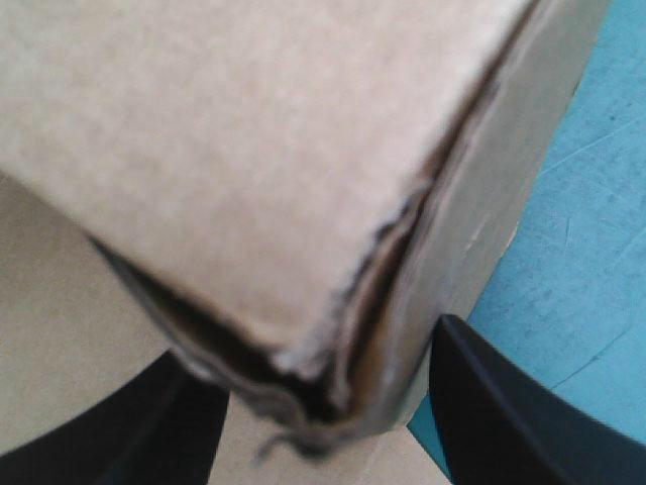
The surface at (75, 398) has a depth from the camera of twenty-six centimetres.
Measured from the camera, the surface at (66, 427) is seven centimetres away.
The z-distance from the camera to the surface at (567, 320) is twenty-two centimetres.
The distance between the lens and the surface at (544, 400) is eight centimetres.
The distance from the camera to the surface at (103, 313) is twenty-seven centimetres.
